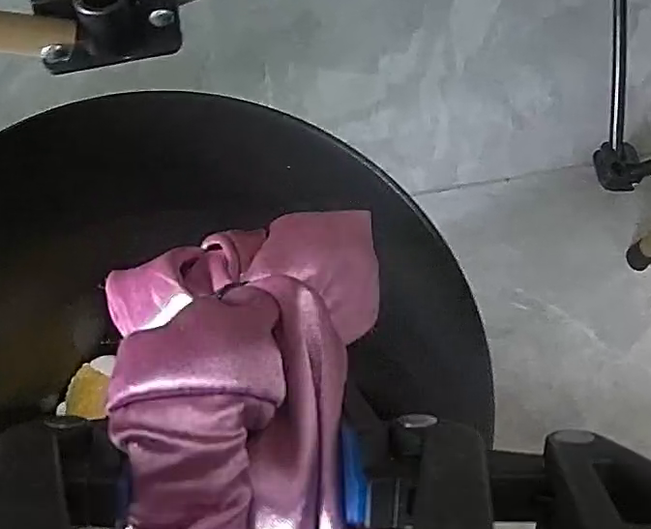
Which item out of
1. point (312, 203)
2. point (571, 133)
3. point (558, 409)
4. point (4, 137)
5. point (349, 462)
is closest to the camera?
point (349, 462)

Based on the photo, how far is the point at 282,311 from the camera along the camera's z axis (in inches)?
5.27

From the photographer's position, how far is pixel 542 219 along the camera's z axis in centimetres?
60.8

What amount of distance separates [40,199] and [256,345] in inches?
7.66

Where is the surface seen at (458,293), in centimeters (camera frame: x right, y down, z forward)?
(4.6, 1.0, 24.7)

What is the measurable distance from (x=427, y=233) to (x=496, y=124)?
425 mm

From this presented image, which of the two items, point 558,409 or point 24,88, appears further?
point 24,88

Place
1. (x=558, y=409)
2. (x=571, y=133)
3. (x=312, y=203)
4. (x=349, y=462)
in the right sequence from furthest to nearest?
1. (x=571, y=133)
2. (x=558, y=409)
3. (x=312, y=203)
4. (x=349, y=462)

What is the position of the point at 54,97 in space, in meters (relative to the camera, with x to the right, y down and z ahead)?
(-0.233, -0.144, 0.583)

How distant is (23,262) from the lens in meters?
0.299

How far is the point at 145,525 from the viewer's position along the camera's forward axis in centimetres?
10.7

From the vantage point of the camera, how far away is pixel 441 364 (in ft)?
0.852

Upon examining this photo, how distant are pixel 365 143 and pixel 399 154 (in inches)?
1.23

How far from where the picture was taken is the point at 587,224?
0.612 metres

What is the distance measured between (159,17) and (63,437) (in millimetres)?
173

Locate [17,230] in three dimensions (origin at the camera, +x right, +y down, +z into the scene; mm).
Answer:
(-128, -13, 282)

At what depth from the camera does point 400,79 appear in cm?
64.9

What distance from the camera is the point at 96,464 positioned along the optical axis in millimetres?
99

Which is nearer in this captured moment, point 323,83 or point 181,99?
point 181,99

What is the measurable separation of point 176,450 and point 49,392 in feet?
1.111

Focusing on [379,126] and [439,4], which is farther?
[439,4]

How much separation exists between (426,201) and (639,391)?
0.241 metres

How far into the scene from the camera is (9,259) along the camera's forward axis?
29.0cm
